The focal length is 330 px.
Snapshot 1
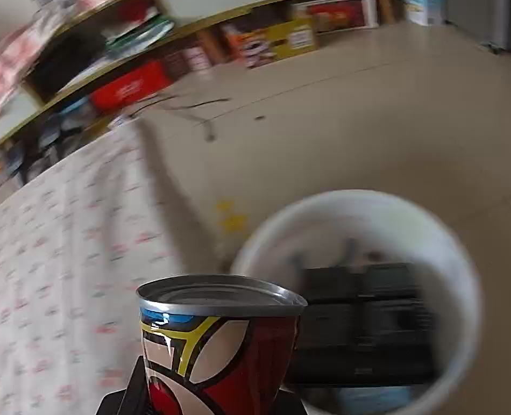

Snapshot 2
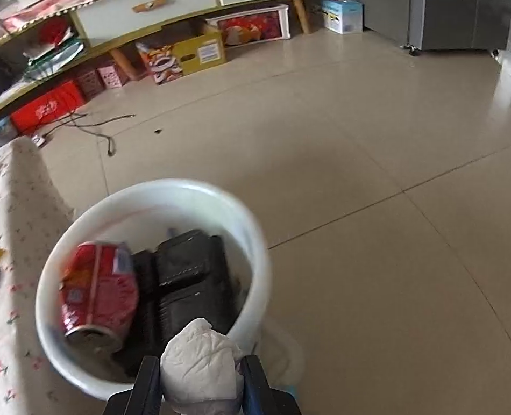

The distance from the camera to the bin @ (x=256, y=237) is 24 cm.
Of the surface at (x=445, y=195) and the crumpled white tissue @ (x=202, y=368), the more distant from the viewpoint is the surface at (x=445, y=195).
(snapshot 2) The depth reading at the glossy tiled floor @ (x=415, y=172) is 72 cm.
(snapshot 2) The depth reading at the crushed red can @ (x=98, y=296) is 23 cm.
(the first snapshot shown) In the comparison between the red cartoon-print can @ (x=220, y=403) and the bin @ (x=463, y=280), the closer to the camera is the red cartoon-print can.
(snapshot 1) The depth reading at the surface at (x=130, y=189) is 34 cm.
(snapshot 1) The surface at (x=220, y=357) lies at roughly 7 cm from the camera.
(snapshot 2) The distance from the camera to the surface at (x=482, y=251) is 57 cm.
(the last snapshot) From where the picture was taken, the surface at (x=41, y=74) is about 89 cm away.
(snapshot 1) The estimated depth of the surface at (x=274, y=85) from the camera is 99 cm.
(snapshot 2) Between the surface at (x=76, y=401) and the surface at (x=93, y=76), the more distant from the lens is the surface at (x=93, y=76).
